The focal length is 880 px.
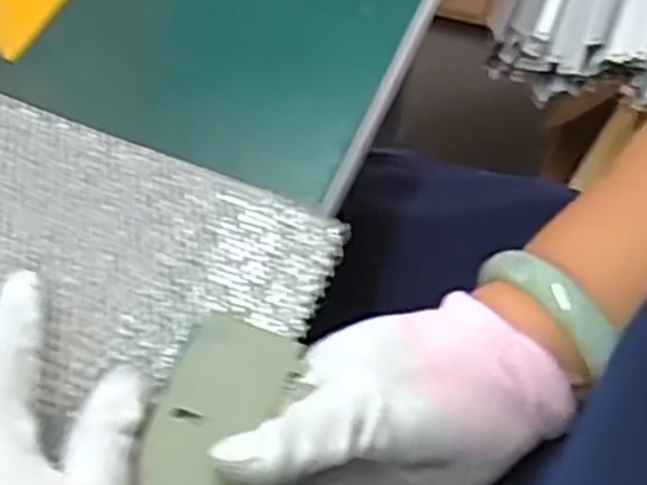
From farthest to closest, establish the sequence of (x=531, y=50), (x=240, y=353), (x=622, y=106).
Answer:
(x=622, y=106)
(x=531, y=50)
(x=240, y=353)

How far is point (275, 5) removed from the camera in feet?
1.561

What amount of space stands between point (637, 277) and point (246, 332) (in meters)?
0.148

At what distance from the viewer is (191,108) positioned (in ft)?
1.629

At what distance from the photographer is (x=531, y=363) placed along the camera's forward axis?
1.022 feet

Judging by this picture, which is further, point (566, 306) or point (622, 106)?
point (622, 106)

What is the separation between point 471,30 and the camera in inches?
52.09

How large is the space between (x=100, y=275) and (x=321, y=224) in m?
0.094

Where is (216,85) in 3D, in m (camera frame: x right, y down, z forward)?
(-0.060, -0.089, 0.498)

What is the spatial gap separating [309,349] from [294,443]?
4.9cm

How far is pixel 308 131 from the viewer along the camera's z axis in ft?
1.660

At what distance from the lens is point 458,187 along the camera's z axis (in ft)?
1.635

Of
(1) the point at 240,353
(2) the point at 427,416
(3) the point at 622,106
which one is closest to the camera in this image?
(2) the point at 427,416

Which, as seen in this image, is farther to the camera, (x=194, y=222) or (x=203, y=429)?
(x=194, y=222)

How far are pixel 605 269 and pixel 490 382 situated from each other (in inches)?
2.32

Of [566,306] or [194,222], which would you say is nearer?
[566,306]

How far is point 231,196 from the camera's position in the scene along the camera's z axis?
37.4cm

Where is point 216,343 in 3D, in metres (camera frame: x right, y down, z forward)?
(-0.042, 0.040, 0.345)

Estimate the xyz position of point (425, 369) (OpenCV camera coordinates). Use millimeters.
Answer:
(36, 44, 306)

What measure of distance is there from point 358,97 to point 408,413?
239mm

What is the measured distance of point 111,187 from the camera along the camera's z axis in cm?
37.8

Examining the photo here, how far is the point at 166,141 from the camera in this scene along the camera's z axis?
0.492 m

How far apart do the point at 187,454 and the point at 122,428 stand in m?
0.026
